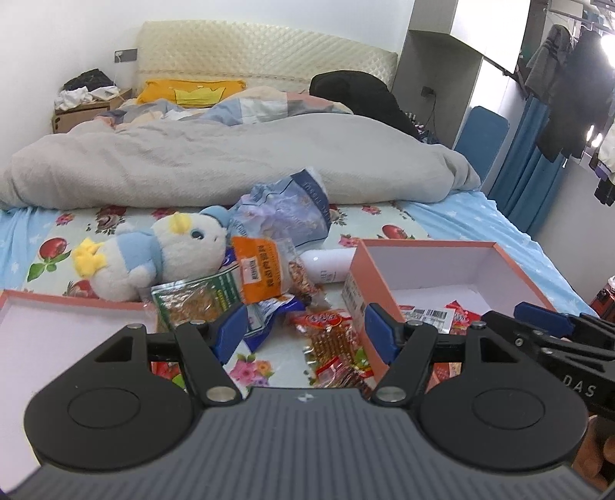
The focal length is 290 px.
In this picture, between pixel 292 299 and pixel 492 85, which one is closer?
pixel 292 299

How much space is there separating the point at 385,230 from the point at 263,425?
66.4cm

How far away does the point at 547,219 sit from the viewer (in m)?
1.844

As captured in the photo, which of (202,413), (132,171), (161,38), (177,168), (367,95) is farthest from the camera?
(161,38)

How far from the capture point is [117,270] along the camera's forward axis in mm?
326

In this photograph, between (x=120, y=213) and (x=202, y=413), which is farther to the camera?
(x=120, y=213)

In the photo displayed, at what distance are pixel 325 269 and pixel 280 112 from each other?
73.1 cm

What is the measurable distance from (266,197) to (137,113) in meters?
0.897

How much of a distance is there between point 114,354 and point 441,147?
1118 mm

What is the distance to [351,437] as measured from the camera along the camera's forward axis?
4.6 cm

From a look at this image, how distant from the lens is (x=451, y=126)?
6.066ft

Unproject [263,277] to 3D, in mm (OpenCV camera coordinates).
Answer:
(-59, 50, 386)

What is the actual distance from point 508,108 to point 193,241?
2489 millimetres

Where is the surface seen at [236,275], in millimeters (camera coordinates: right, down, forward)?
(-99, 49, 397)

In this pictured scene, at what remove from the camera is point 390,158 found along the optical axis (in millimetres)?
837

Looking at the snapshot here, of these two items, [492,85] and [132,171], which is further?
[492,85]

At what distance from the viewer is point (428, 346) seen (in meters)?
0.083

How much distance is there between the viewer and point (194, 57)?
4.785 ft

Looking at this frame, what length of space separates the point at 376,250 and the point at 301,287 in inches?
5.27

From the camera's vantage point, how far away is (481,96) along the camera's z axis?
5.298 feet

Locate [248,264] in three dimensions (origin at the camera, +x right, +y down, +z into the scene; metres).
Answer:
(-0.081, 0.033, 0.393)

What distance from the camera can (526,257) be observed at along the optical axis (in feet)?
2.430

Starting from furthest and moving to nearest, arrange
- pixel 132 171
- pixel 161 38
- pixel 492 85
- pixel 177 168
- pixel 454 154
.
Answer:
pixel 492 85 > pixel 161 38 > pixel 454 154 > pixel 177 168 > pixel 132 171
